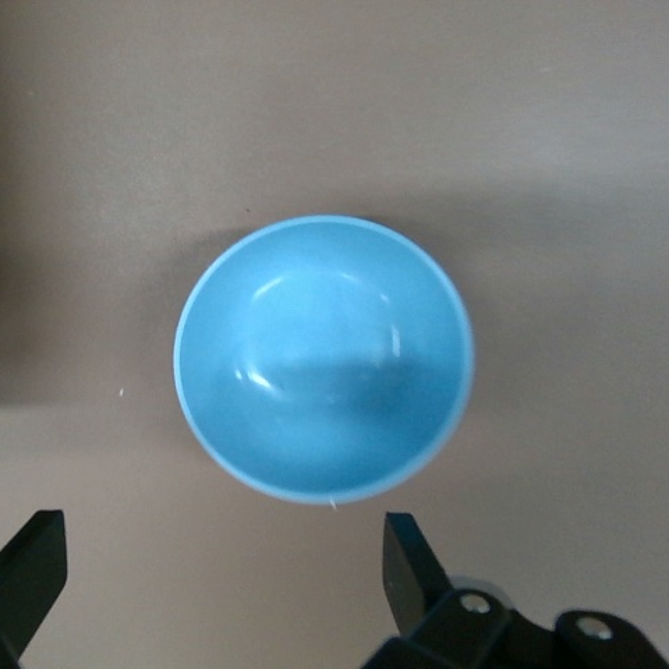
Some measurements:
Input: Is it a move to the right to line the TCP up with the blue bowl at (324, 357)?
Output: Yes
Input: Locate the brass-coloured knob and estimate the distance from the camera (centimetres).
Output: I don't see any brass-coloured knob in this image.
